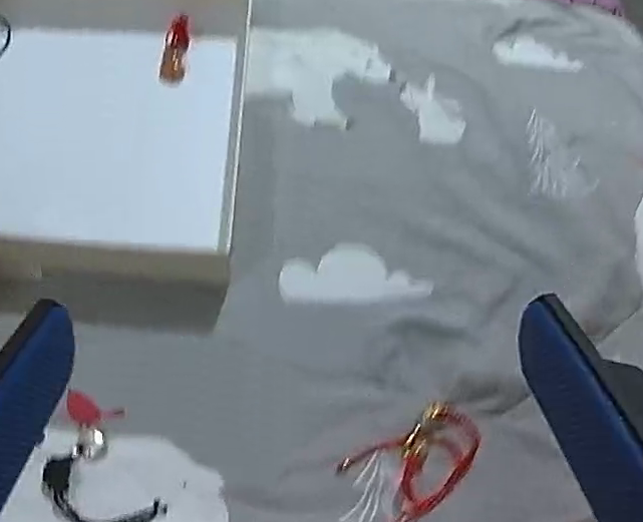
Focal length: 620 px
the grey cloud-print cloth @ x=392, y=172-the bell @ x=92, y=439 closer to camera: the bell
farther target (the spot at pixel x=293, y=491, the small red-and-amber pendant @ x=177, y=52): the small red-and-amber pendant @ x=177, y=52
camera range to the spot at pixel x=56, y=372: 10.7 cm
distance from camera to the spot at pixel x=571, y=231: 37.1 cm
